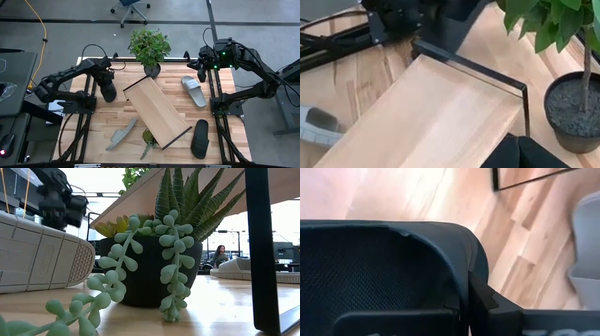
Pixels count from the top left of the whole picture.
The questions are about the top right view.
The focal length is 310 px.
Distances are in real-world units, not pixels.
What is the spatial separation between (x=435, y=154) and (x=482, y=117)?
0.259ft

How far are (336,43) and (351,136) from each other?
1.240ft

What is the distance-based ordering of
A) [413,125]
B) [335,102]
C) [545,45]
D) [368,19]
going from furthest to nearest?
[368,19], [335,102], [413,125], [545,45]

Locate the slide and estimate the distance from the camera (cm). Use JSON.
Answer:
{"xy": [384, 148], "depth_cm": 42.5}

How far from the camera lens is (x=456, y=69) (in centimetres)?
48.0

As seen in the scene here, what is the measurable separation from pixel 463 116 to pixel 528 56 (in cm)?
29.5

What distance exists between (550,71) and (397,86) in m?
0.315

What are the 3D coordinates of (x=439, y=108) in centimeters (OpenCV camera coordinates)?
(-1.3, 3.5, 44.4)

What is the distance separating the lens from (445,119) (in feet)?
1.416

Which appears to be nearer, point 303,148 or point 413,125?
point 413,125

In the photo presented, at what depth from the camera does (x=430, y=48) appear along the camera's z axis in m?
0.507

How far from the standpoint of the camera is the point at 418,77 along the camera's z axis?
48.7 cm

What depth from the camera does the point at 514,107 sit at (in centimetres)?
41.5

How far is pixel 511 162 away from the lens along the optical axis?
0.263 feet

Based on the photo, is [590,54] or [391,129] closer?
[590,54]

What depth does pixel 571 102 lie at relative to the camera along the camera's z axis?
18.54 inches

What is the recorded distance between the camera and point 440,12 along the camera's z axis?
0.572m

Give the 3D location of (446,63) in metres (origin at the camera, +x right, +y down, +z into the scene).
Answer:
(-0.004, -0.032, 0.493)
